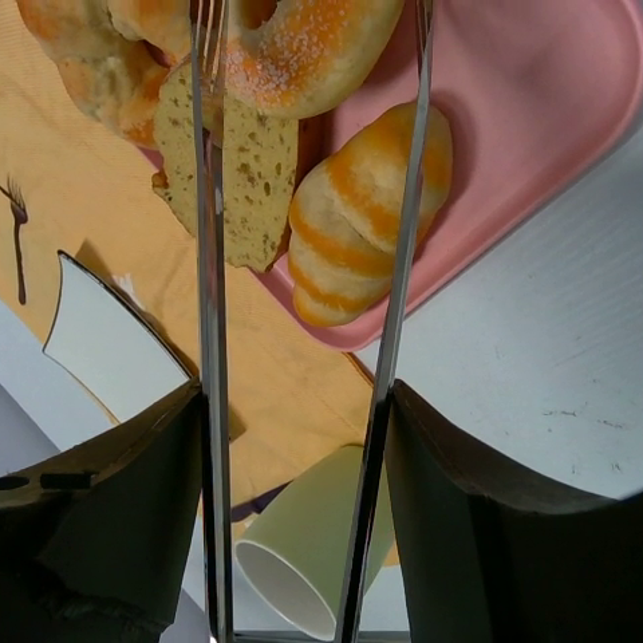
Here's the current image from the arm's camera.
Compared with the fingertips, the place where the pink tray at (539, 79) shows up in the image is higher.
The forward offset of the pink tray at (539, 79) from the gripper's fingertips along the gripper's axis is 10.3 cm.
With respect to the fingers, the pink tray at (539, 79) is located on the right.
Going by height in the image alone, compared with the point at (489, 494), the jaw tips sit higher.
